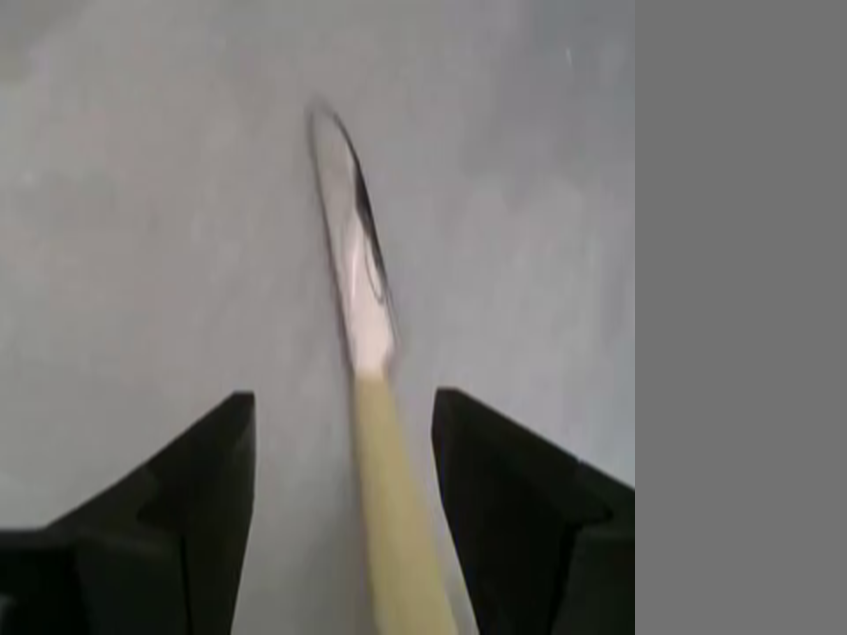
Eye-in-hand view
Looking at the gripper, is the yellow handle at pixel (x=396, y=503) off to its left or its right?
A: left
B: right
B: right
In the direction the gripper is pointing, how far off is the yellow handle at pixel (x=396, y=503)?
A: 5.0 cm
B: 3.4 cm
B: 3.4 cm
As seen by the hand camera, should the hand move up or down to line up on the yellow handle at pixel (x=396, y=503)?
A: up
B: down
B: down
